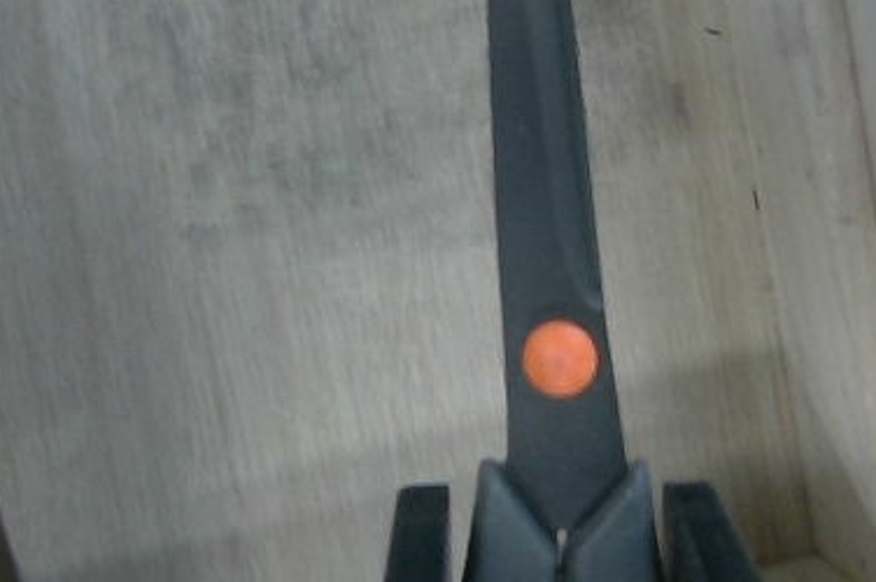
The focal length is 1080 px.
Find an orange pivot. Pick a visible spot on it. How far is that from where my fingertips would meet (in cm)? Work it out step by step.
Where the fingertips would meet: at (556, 545), depth ≈ 16.0 cm
Orange pivot: at (560, 357), depth ≈ 15.0 cm
Ahead = object depth - fingertip depth = 15.0 - 16.0 = -1.0 cm
Right of the fingertips ≈ 0.0 cm
Down from the fingertips ≈ -3.0 cm
Distance = √(ahead² + right² + down²) = √((-1.0)² + 0.0² + (-3.0)²) = 3.2 cm
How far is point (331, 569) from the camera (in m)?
0.253
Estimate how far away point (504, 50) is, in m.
0.165
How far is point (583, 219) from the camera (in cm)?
15.7
